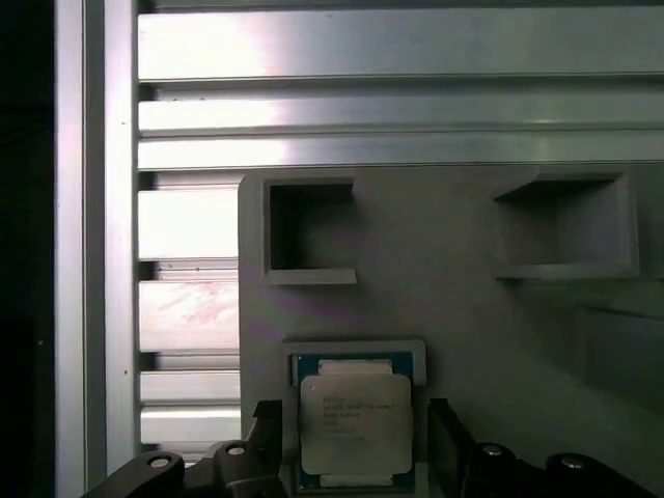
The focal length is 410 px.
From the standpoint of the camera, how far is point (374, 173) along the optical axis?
0.18 m

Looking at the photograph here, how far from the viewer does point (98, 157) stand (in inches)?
7.18

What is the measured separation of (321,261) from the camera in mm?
174

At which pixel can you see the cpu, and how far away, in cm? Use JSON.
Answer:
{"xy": [353, 421], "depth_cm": 15.7}

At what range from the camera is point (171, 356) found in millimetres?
181

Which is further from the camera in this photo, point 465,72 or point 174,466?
point 465,72

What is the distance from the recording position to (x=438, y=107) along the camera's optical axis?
18.3 cm

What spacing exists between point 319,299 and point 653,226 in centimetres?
14.6

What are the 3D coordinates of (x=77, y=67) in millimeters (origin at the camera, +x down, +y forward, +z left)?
(-83, 182, 113)

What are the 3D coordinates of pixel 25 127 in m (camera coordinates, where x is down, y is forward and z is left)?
(-0.315, 1.015, 0.759)

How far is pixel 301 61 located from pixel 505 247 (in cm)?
12.0

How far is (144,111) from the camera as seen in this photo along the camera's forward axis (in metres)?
0.18

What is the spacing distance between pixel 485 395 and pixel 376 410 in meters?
0.05

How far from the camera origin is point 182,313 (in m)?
0.18

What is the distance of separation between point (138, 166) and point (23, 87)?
44.97 inches

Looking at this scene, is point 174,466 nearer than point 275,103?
Yes

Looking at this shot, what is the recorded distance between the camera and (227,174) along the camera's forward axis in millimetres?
183

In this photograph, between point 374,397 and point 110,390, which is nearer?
point 374,397
